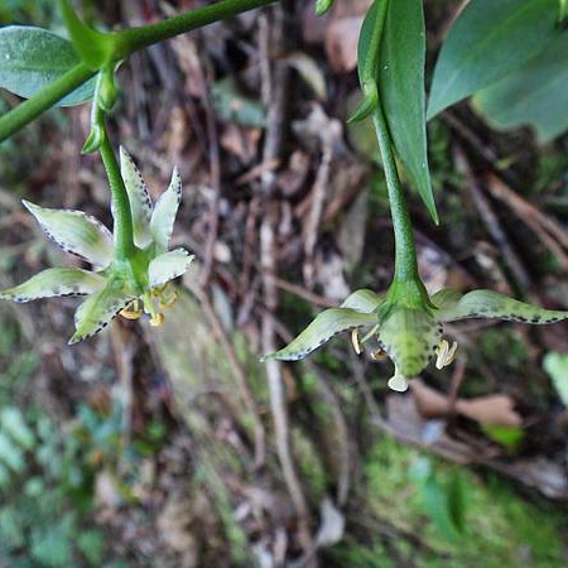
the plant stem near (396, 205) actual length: 3 centimetres
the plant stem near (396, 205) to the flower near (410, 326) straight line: 2 centimetres
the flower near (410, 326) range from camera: 15 centimetres
